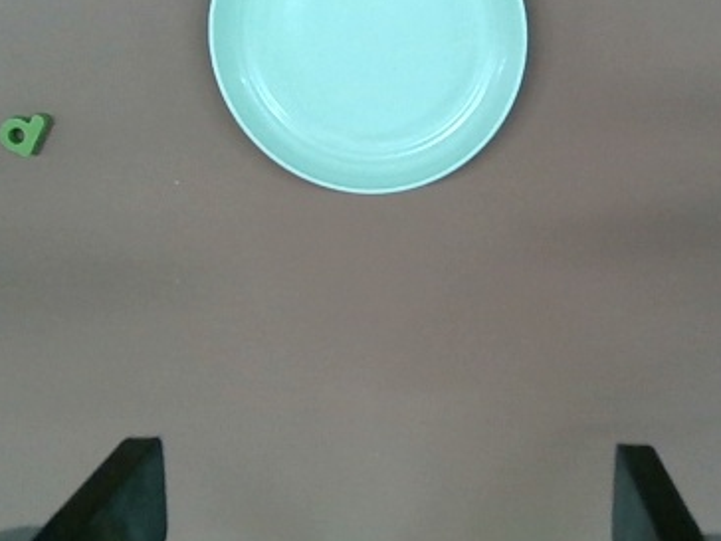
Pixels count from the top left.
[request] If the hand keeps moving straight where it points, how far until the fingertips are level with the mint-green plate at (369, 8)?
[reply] 34.7cm
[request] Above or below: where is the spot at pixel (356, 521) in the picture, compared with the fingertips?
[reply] Below
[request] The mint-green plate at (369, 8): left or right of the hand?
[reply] Left
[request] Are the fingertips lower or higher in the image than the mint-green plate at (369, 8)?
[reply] Lower
